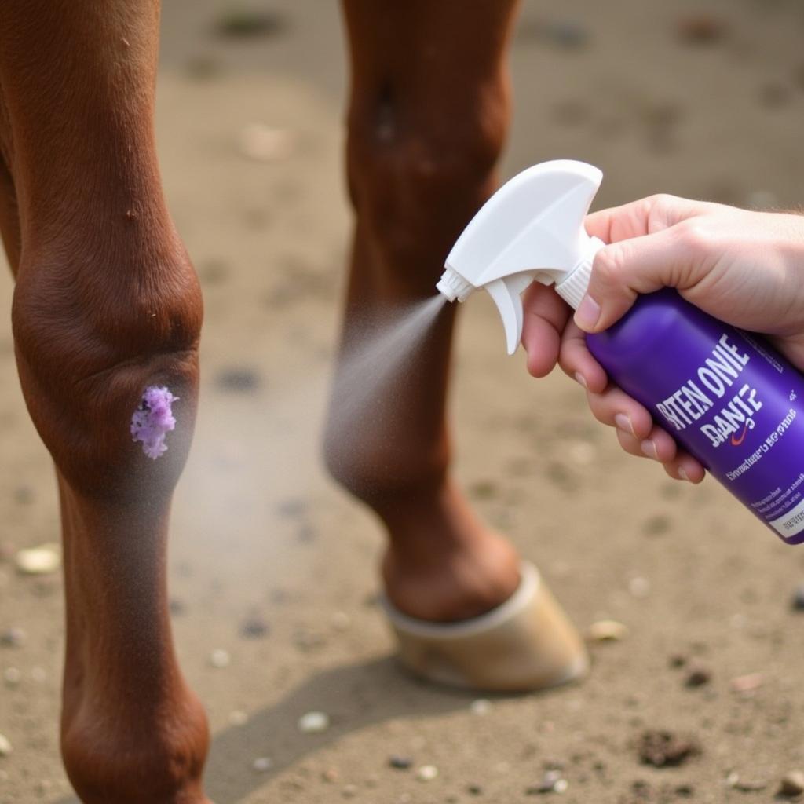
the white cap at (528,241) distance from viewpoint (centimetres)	88
